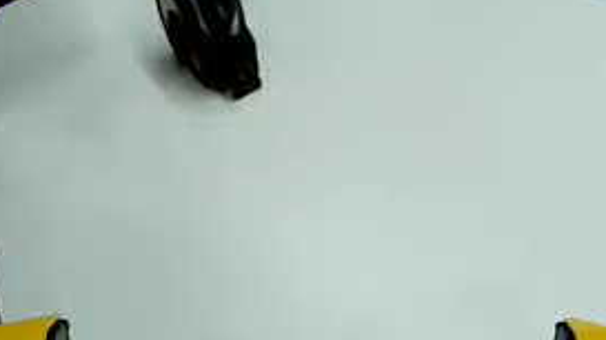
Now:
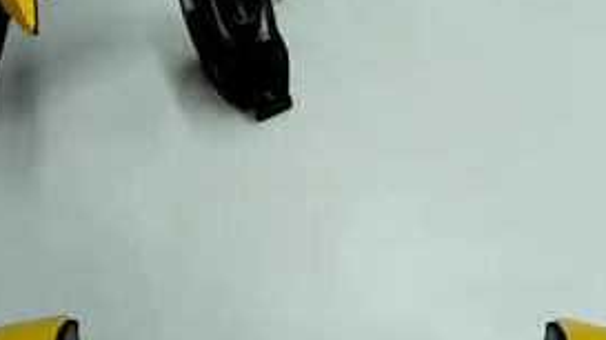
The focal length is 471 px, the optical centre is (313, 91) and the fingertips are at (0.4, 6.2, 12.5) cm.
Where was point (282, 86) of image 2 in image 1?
[253, 69]
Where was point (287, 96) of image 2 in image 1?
[257, 78]
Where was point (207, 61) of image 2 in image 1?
[185, 52]
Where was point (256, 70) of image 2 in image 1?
[230, 58]
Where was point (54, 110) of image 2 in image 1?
[43, 105]
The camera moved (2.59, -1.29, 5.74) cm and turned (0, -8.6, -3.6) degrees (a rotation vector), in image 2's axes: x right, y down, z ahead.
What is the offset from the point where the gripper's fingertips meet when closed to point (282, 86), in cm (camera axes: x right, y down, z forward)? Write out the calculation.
Same point in image 1: (253, 69)
Lens distortion: small
Corrected for the turn = (253, 69) rotated by (0, 8.6, 3.6) degrees = (325, 68)
Parallax in x = 325 − 282 = 43 px
Pixels from centre = 325 − 313 = 12 px
Depth = (focal length × move right − pixels from centre × move ahead) / parallax = (471 × 2.59 − 12 × 5.74) / 43 = (1219.89 − 68.88) / 43 = 1151.01 / 43 = 26.8 cm
Right of the camera = (x − centre x) × depth / focal length = (282 − 313) × 26.8 / 471 = -1.8 cm
Down from the camera = (y − centre y) × depth / focal length = (86 − 91) × 26.8 / 471 = -0.3 cm
From the fingertips = (right, down, depth) − fingertips = (-1.8, -0.3, 26.8) − (0.4, 6.2, 12.5) = (-2.2, -6.5, 14.3) cm
Would the fingertips close on that exact spot? no
